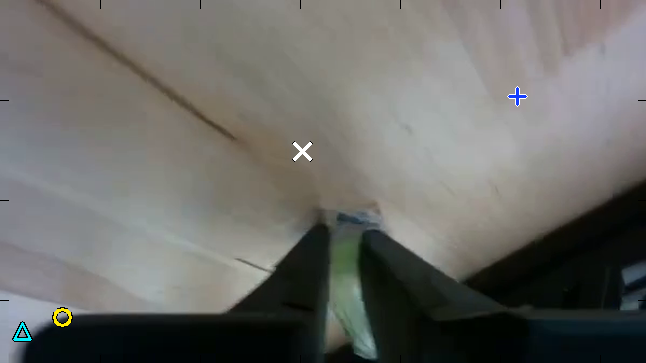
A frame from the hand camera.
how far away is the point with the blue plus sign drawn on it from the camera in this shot approx. 8.9 centimeters
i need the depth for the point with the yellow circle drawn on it approx. 11.4 centimeters
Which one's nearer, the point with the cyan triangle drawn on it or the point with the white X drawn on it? the point with the white X drawn on it
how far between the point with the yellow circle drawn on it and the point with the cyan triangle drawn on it approx. 1.5 centimeters
